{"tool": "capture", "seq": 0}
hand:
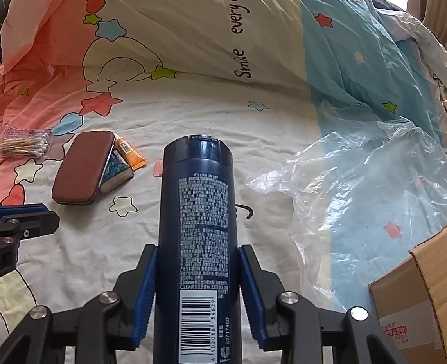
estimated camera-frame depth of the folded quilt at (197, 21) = 37 centimeters
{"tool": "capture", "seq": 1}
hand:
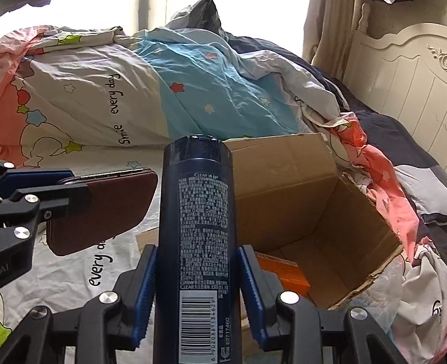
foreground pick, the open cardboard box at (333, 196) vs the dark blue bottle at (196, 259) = The dark blue bottle
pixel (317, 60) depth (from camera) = 126 centimeters
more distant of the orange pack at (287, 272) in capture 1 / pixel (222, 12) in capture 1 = Pixel (222, 12) in capture 1
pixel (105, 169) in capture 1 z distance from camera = 54 centimeters
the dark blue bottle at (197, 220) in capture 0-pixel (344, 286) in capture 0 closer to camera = The dark blue bottle at (197, 220) in capture 0
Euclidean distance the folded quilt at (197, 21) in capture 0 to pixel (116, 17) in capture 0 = 17 centimeters
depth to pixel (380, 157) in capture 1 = 59 centimeters
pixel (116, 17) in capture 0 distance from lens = 37 centimeters
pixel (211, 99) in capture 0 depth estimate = 40 centimeters
